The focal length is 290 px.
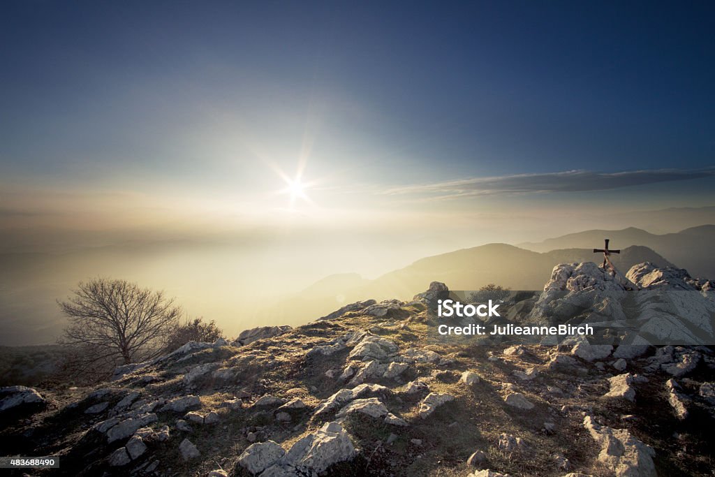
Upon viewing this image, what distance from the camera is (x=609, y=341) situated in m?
18.4

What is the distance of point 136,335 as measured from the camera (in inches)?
1235

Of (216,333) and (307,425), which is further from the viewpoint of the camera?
(216,333)

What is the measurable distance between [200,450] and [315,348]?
414 inches

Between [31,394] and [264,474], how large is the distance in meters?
18.2

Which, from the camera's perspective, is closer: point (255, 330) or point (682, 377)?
point (682, 377)

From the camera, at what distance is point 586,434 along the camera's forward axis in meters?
11.2

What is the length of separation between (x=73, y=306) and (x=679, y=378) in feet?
161

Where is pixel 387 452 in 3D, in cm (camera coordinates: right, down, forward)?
(109, 767, 1034)

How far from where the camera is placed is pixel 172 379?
1900cm

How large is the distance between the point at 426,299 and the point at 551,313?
16.0 metres

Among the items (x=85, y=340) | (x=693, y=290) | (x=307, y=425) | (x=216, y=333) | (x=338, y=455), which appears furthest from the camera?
(x=216, y=333)

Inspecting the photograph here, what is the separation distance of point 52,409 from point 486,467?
23334 millimetres

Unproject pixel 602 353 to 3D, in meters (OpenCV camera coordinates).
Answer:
(14.84, 6.94, 17.45)

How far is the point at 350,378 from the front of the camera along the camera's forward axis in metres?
17.2

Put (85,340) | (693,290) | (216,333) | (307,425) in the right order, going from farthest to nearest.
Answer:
(216,333), (85,340), (693,290), (307,425)

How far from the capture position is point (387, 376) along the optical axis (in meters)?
16.6

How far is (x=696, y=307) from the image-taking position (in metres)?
19.9

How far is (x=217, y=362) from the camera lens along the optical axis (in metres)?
21.1

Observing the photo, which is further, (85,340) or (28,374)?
(28,374)

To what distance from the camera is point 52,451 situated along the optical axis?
12.4 metres

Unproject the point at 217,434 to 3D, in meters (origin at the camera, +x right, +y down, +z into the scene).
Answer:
(-6.28, 8.81, 12.92)

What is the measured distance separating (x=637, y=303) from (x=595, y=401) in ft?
47.0
